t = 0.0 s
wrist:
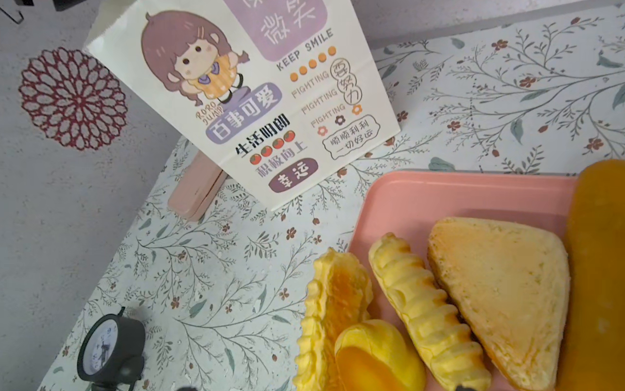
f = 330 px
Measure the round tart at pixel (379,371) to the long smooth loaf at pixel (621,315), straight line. Approximately 6.3 inches.
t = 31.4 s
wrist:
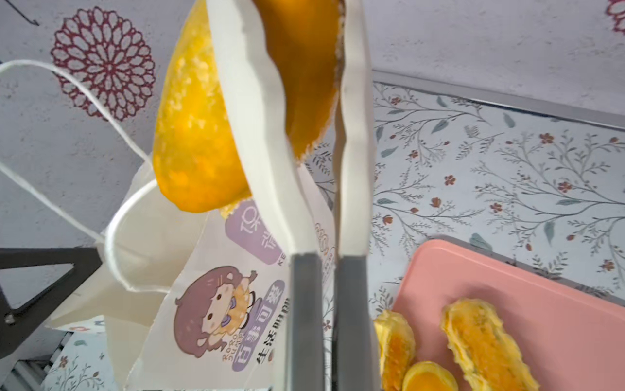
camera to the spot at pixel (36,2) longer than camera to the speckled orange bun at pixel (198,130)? Yep.
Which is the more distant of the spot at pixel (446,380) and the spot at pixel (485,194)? The spot at pixel (485,194).
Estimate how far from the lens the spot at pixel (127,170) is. Approximately 26.5 inches.
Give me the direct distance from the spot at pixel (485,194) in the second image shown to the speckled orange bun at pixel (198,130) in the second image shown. Approximately 17.7 inches.
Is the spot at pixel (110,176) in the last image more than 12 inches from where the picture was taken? Yep.
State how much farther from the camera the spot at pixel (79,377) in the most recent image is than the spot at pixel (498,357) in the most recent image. Approximately 8.2 inches.
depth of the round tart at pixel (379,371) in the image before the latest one Approximately 9.3 inches.
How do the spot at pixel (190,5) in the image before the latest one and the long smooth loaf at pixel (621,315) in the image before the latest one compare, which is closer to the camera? The long smooth loaf at pixel (621,315) in the image before the latest one.
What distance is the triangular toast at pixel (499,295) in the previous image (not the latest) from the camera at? Approximately 9.4 inches.
